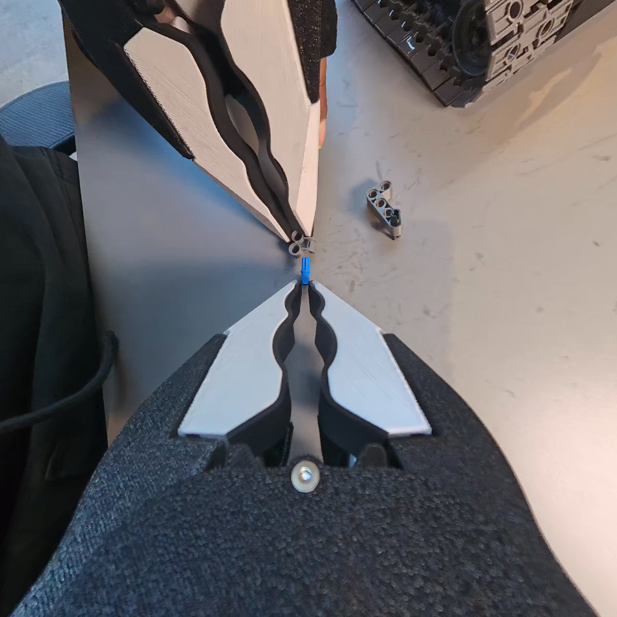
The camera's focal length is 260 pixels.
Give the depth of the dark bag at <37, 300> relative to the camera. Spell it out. six inches
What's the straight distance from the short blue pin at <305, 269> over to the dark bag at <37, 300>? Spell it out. six inches
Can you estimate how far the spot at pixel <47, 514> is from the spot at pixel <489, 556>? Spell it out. nine inches
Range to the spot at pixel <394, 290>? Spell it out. six inches
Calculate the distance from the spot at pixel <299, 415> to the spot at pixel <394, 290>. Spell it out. four inches
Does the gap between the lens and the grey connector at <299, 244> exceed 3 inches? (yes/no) yes
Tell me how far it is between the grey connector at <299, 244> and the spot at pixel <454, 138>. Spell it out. four inches
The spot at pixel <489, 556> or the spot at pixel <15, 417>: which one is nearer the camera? the spot at pixel <489, 556>
